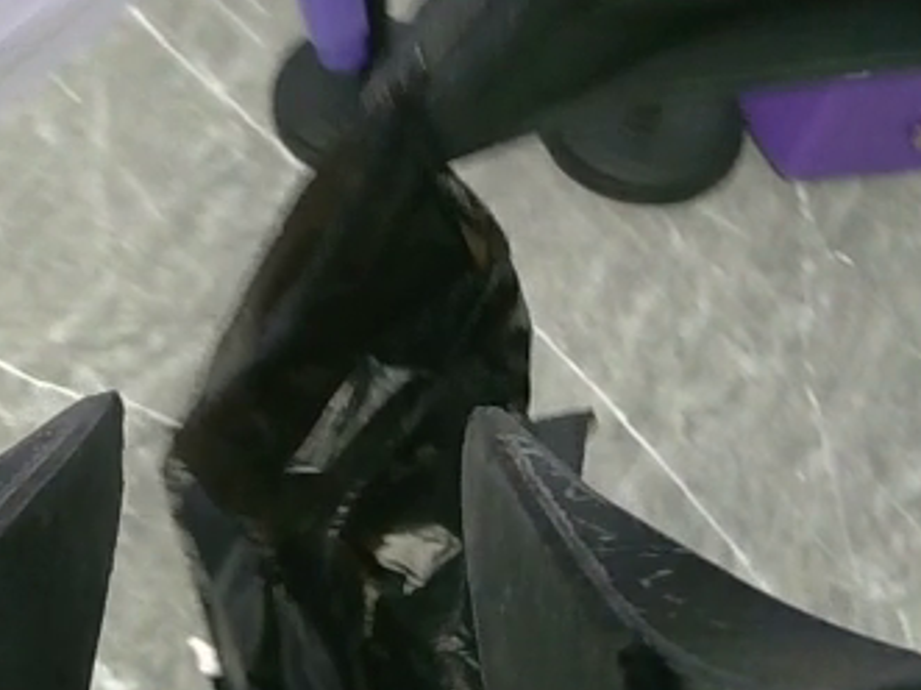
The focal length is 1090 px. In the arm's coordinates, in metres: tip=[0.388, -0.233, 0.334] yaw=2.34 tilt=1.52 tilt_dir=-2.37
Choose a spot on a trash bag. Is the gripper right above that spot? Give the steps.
Trash bag: pixel (379, 326)
Where the gripper would land: (304, 512)
Offset right in the picture ~ 0.012 m
Offset up in the picture ~ 0.022 m
Picture right, in the arm's axes = (cos(yaw), sin(yaw)) = (cos(2.34), sin(2.34)) = (-0.696, 0.718)
Picture up, in the arm's axes = (-sin(yaw), cos(yaw)) = (-0.718, -0.696)
Move = offset right * picture right + offset up * picture up = 0.012 * (-0.696, 0.718) + 0.022 * (-0.718, -0.696) = (-0.024, -0.007) m
Goal = tip + move = (0.388, -0.233) + (-0.024, -0.007) = (0.364, -0.240) m
Distance to move = sqrt((-0.024)**2 + (-0.007)**2) = 0.025 m
Lined up (within 0.02 m)? 0.025 >= 0.02, so no
